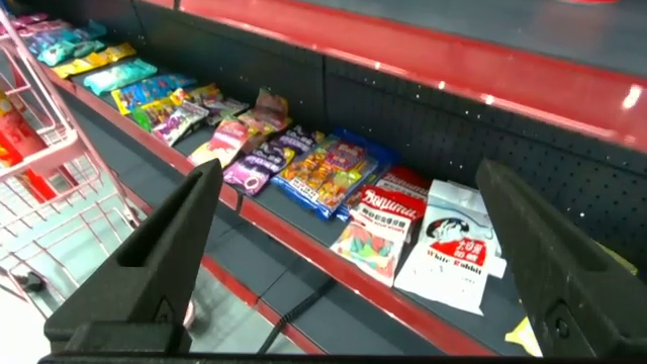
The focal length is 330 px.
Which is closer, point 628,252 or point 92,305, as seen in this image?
point 92,305

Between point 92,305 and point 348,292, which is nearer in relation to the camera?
point 92,305

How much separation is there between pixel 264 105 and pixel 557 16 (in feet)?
2.530

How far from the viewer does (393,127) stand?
0.747 metres

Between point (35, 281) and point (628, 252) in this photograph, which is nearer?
point (628, 252)

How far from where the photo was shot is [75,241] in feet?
4.180

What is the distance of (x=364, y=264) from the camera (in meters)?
0.588

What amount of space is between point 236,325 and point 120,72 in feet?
3.003

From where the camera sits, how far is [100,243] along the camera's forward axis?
1.243 metres

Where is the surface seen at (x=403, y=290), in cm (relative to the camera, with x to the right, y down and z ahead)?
(12.9, 17.8, 55.9)

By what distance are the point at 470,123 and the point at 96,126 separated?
1.680m

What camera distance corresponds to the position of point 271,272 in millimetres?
1043

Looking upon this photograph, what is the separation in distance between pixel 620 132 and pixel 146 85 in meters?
1.137

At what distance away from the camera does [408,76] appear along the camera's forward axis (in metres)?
0.289

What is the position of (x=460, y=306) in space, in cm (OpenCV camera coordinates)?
(21.3, 19.6, 53.3)

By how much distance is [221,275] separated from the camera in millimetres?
1081

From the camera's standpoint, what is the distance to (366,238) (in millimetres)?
613
